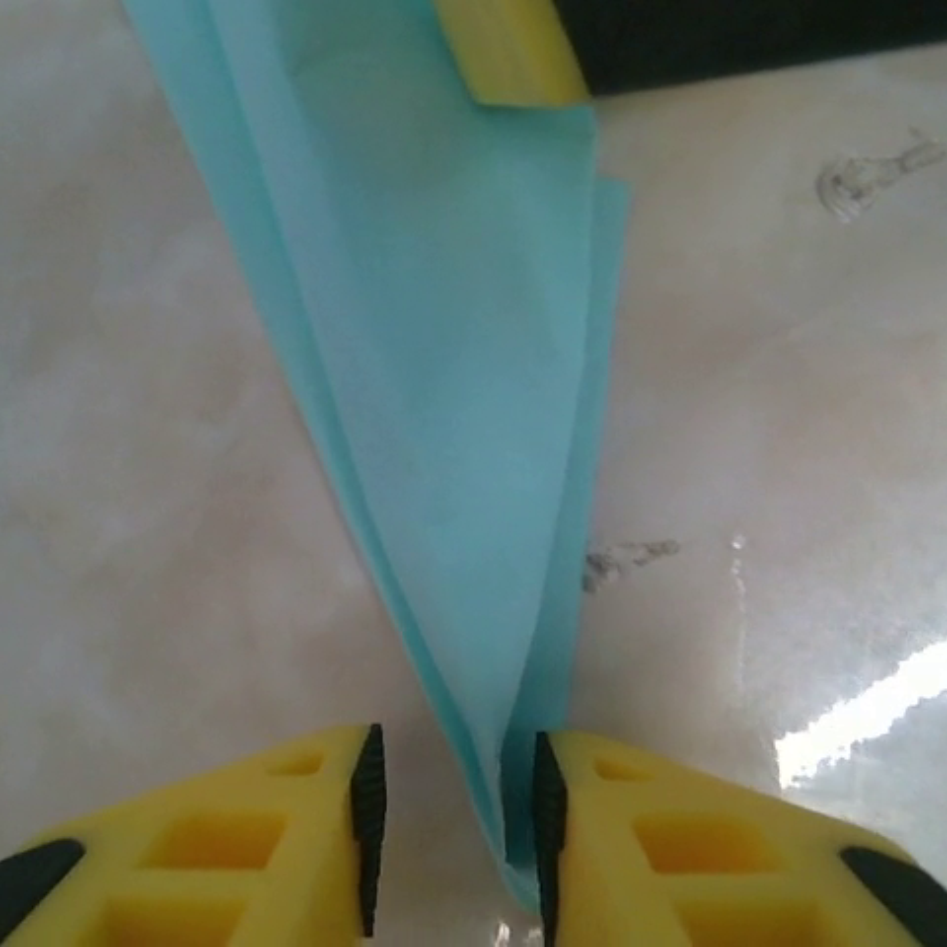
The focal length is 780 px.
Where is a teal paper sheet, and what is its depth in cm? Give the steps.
Position in the image: (429, 237)
Edges: (319, 456), (609, 332)
Apparent span = sqrt((609 - 319)^2 + (456 - 332)^2) = 315 px
Actual span ≈ 3.9 cm
Distance from the camera = focal length * actual span / apparent span = 780 * 3.9 / 315 = 9.7 cm
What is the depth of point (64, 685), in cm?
10.6
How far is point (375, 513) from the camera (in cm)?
9.7
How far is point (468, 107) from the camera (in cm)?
9.4
